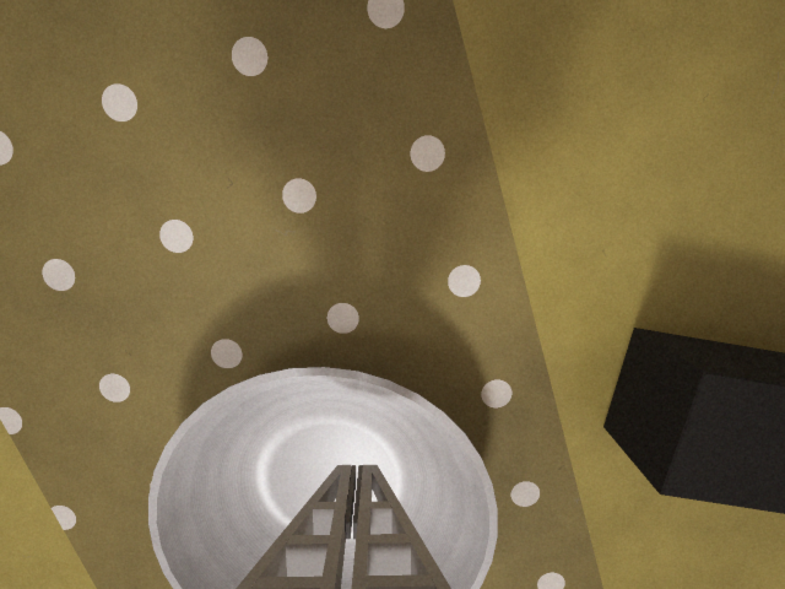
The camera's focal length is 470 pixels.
Sideways distance, fingertips to the block, in centimetres? Answer in JSON. Count left as positive.
Answer:
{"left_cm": -10.9}
Relative to the hand, does the bowl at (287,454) fall on the left or right? Answer in JSON.
Answer:
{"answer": "left"}
My fingers vs the surface at (282,417): how far apart, left to right, in centimetres? Answer in JSON. Count left as positive.
Answer:
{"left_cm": 3.2}
Robot hand: nearer to the surface at (129,577) or to the surface at (270,533)? Answer in JSON.
Answer:
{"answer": "surface at (270,533)"}
What distance is the block from the camera at, in centimetres? Answer in JSON.
Answer:
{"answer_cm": 14.8}
